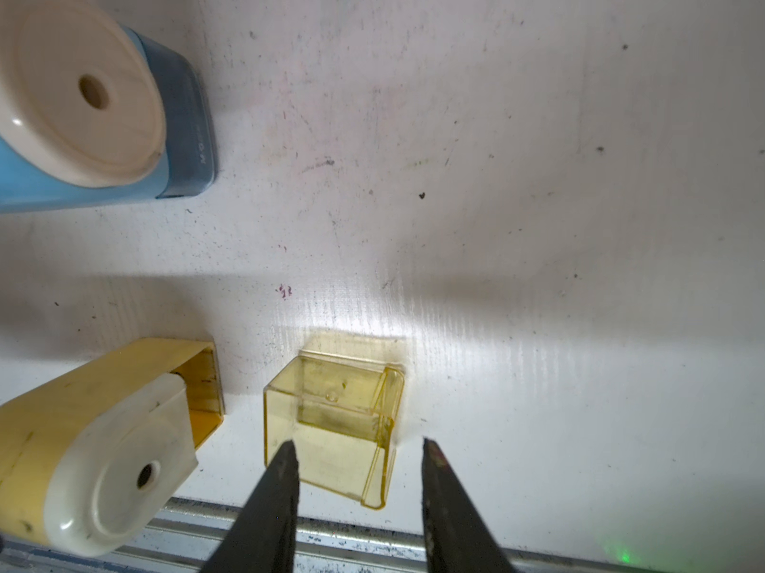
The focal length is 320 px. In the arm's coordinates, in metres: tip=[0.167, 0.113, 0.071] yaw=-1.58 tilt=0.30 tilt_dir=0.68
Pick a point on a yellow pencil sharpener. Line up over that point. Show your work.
Yellow pencil sharpener: at (71, 464)
Going straight down, the gripper lands at: (383, 362)
Gap right in the picture ≈ -0.094 m
Gap up in the picture ≈ -0.009 m
Picture right, in the arm's axes = (cos(yaw), sin(yaw)) = (cos(-1.58), sin(-1.58)) = (-0.009, -1.000)
Picture up, in the arm's axes = (-sin(yaw), cos(yaw)) = (1.000, -0.009)
Move = gap right * picture right + gap up * picture up = -0.094 * (-0.009, -1.000) + (-0.009) * (1.000, -0.009) = (-0.008, 0.094) m
New position = tip + move = (0.167, 0.113) + (-0.008, 0.094) = (0.159, 0.207) m
Length of the move = sqrt((-0.008)^2 + 0.094^2) = 0.094 m
Lined up already (within 0.02 m)? 0.094 >= 0.02, so no
